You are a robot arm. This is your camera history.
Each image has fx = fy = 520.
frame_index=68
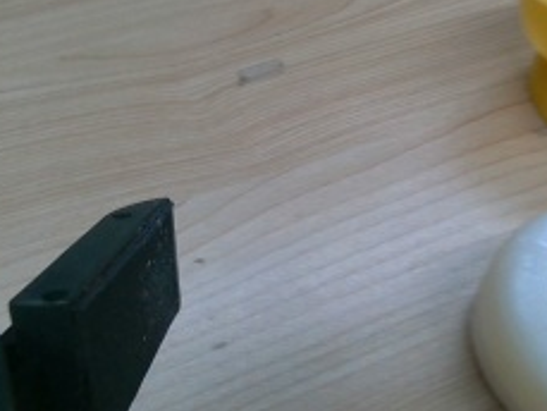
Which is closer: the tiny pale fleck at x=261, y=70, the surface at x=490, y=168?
the surface at x=490, y=168
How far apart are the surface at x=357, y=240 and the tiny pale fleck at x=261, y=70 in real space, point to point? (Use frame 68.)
93 mm
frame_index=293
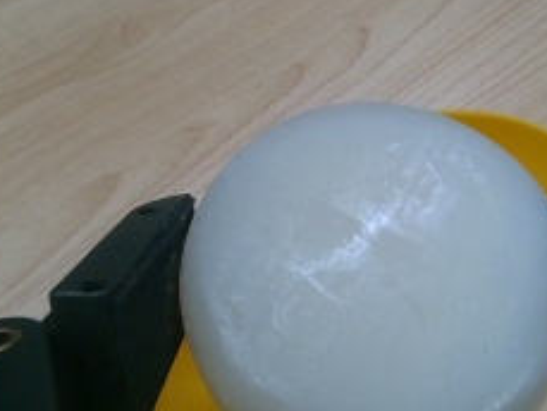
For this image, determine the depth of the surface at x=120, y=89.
210 mm
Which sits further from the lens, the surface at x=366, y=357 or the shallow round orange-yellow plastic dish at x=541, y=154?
the shallow round orange-yellow plastic dish at x=541, y=154
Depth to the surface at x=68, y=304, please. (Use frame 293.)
68 mm
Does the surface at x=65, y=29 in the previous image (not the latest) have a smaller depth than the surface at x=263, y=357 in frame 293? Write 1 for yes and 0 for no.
0
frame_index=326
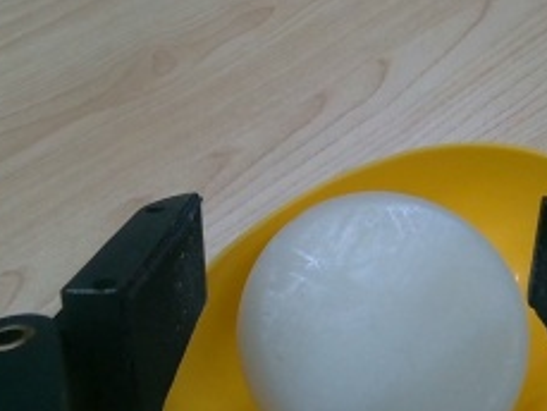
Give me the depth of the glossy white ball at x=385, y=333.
104 mm
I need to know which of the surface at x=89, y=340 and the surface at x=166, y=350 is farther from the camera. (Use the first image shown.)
the surface at x=166, y=350
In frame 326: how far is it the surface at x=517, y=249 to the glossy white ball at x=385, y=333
61 mm
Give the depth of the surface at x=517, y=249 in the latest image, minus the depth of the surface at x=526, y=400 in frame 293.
72 mm
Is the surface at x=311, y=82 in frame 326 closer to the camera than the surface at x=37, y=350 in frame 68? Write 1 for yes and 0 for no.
0
